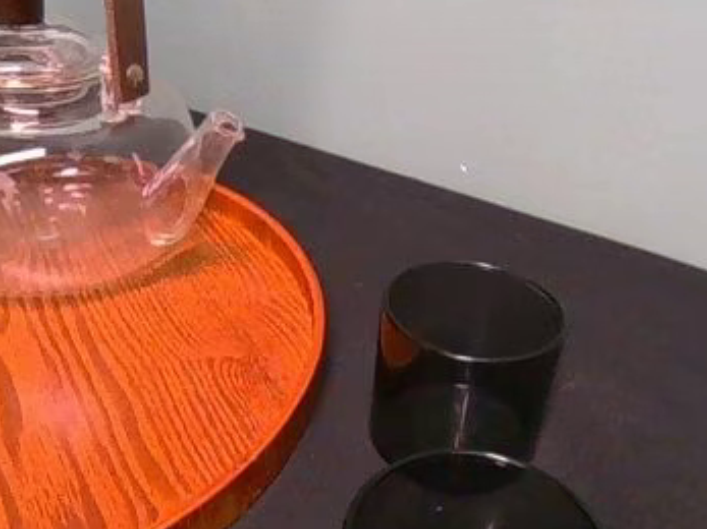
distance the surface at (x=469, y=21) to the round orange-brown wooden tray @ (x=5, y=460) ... 34.7 centimeters
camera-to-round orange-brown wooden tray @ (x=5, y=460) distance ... 28.1 centimeters
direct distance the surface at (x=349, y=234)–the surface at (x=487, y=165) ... 11.4 centimeters
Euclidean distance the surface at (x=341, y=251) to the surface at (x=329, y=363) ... 10.2 centimeters
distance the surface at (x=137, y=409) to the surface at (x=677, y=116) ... 32.1 centimeters
